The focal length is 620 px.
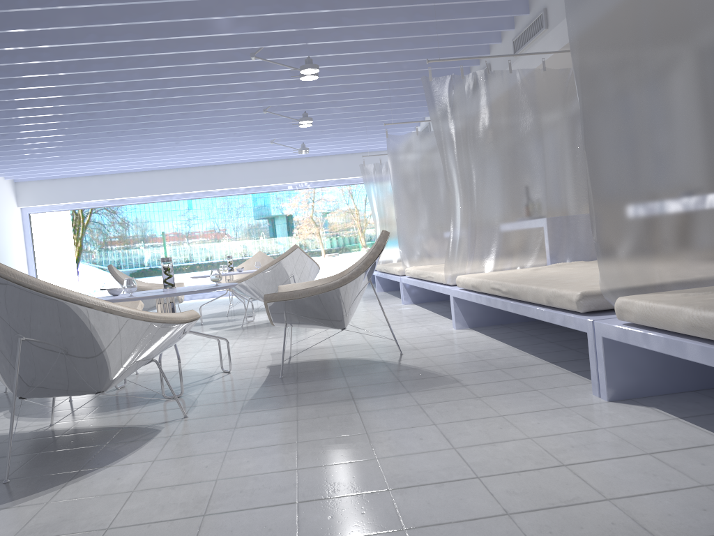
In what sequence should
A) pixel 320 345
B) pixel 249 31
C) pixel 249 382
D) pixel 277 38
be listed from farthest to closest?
pixel 277 38
pixel 249 31
pixel 320 345
pixel 249 382

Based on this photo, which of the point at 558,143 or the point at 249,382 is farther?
the point at 558,143

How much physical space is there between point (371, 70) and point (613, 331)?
4835 mm

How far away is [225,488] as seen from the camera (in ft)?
6.00

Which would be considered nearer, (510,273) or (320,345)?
(510,273)

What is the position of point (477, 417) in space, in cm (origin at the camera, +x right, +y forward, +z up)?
(45, 229, -55)

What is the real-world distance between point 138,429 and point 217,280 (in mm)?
1027

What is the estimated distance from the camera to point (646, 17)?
7.79 feet

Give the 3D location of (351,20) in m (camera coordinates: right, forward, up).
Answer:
(-0.05, 4.99, 2.00)

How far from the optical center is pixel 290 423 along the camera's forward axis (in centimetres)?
246

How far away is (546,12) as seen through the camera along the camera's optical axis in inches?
189

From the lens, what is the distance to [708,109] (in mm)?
2400

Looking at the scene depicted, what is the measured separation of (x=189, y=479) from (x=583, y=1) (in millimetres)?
2185

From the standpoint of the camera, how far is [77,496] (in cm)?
188

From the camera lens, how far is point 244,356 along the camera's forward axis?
14.0 ft

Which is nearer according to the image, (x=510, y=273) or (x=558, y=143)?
(x=510, y=273)

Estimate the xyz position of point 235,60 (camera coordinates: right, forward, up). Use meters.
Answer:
(-1.10, 5.59, 1.88)

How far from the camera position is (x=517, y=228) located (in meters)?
4.62

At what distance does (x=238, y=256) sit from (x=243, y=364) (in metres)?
9.56

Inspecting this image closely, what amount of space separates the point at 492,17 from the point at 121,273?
461cm

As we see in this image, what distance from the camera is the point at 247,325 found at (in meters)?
6.22

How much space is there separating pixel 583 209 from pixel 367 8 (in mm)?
2227

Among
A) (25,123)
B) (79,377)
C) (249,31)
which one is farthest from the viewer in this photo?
(25,123)
